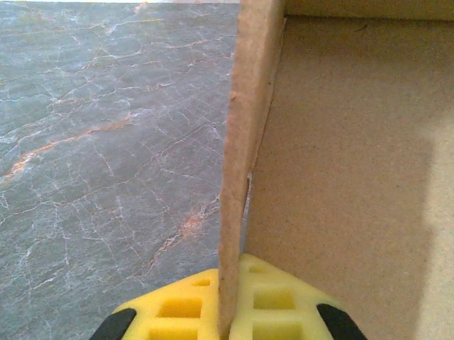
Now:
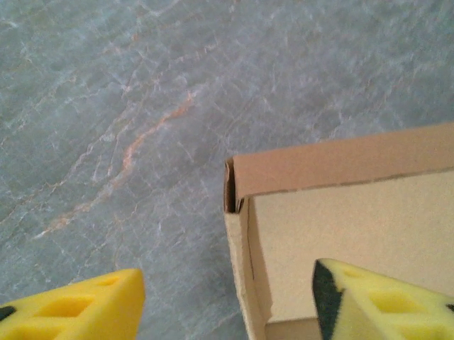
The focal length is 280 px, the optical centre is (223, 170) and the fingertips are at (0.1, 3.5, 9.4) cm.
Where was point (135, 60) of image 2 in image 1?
[78, 82]
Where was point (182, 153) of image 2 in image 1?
[101, 165]
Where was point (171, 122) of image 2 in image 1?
[98, 134]
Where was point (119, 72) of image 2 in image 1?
[55, 88]
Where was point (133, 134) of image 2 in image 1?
[44, 140]
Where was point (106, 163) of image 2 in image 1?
out of view
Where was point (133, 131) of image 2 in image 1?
[44, 137]
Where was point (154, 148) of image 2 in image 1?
[66, 156]
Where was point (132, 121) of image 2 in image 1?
[48, 128]
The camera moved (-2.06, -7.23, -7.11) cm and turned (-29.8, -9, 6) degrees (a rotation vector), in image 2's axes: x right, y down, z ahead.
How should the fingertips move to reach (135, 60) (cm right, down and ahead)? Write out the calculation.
Same point in image 1: (78, 82)
Lens distortion: small
With the camera's turn undone = (78, 82) rotated by (29.8, 9, -6) degrees = (71, -92)
Parallax in y = -92 − 60 = -152 px
Pixels from centre = -92 − 170 = -262 px
Depth = (focal length × move down − pixels from centre × move ahead) / parallax = (280 × (-7.23) − (-262) × (-7.11)) / (-152) = (-2024.4 − 1862.82) / (-152) = -3887.22 / (-152) = 25.6 cm
Right of the camera = (x − centre x) × depth / focal length = (135 − 223) × 25.6 / 280 = -8.0 cm
Down from the camera = (y − centre y) × depth / focal length = (60 − 170) × 25.6 / 280 = -10.1 cm
From the fingertips = (right, down, depth) − fingertips = (-8.0, -10.1, 25.6) − (0.1, 3.5, 9.4) = (-8.1, -13.6, 16.2) cm
Would closing now pinch that exact spot? no
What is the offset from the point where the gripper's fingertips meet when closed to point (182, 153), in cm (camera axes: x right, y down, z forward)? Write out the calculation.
Same point in image 1: (101, 165)
Lens distortion: small
With the camera's turn undone = (101, 165) rotated by (29.8, 9, -6) degrees = (130, 21)
Parallax in y = 21 − 153 = -132 px
Pixels from centre = 21 − 170 = -149 px
Depth = (focal length × move down − pixels from centre × move ahead) / parallax = (280 × (-7.23) − (-149) × (-7.11)) / (-132) = (-2024.4 − 1059.39) / (-132) = -3083.79 / (-132) = 23.4 cm
Right of the camera = (x − centre x) × depth / focal length = (182 − 223) × 23.4 / 280 = -3.4 cm
Down from the camera = (y − centre y) × depth / focal length = (153 − 170) × 23.4 / 280 = -1.4 cm
From the fingertips = (right, down, depth) − fingertips = (-3.4, -1.4, 23.4) − (0.1, 3.5, 9.4) = (-3.5, -4.9, 14.0) cm
Would closing now pinch that exact spot? no
